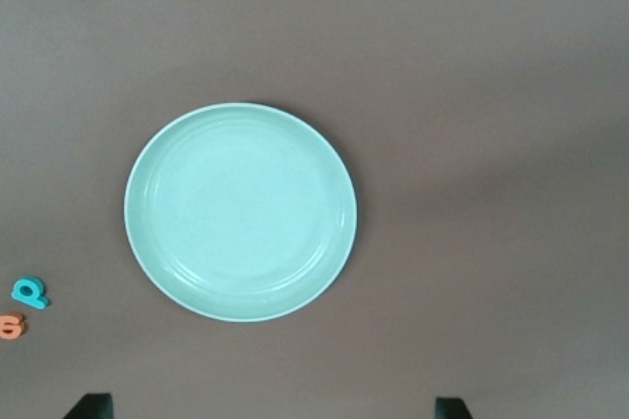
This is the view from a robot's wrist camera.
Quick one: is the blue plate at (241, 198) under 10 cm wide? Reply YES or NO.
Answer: NO
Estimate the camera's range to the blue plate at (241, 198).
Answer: ~19.0 in
